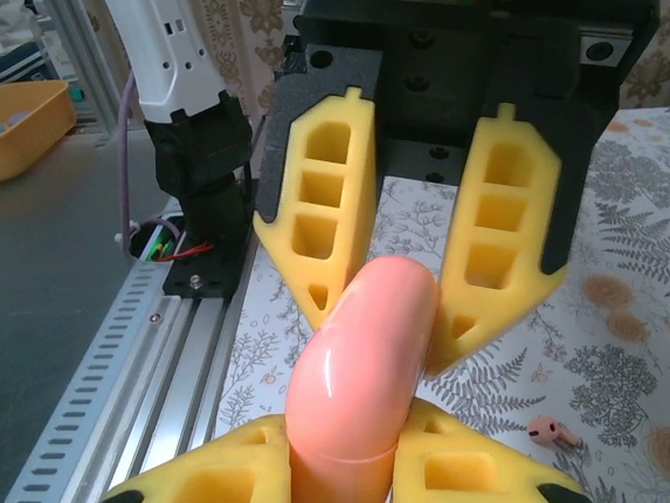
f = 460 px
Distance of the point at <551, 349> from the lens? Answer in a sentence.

The distance between the lens and the point at <551, 349> is 35.2cm.

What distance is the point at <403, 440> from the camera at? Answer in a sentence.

The estimated depth of the point at <403, 440> from the camera is 7.7cm.

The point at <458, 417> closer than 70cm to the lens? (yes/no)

Yes.

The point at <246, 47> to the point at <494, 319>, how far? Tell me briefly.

Straight-line distance, the point at <246, 47> to the point at <494, 319>: 68.9cm.

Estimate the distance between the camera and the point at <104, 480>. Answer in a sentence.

The distance from the camera to the point at <104, 480> is 30.3cm.

